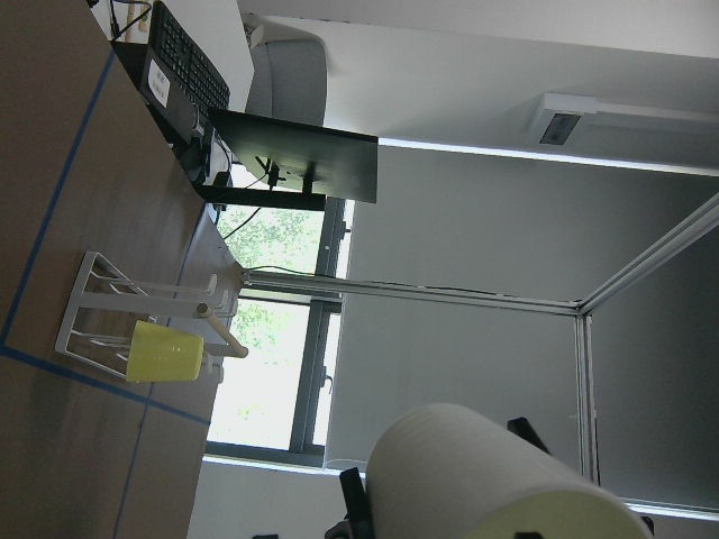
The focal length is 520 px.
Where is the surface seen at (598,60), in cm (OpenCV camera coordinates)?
(102.3, -91.4, 223.8)

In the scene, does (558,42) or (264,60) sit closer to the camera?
(558,42)

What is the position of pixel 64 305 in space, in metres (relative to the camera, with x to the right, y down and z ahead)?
(-0.361, 0.041, 0.637)

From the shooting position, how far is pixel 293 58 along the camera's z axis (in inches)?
91.16

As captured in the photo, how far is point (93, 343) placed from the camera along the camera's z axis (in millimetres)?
707

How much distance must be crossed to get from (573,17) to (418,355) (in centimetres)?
164.9

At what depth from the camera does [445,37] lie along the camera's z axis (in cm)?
220.4

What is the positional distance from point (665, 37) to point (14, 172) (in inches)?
97.72

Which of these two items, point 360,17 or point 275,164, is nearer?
point 275,164

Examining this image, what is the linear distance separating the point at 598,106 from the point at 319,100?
1.327m

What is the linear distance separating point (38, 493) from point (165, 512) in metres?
0.462

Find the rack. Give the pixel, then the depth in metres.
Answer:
(137, 303), 0.639 metres

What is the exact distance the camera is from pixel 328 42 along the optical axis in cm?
229.9

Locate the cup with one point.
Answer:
[493,473]

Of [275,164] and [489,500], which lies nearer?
[489,500]

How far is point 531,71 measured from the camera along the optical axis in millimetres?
2344

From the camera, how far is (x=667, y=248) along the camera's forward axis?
3.126 ft

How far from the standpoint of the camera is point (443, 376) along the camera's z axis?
2551mm

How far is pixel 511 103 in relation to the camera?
257.1 centimetres
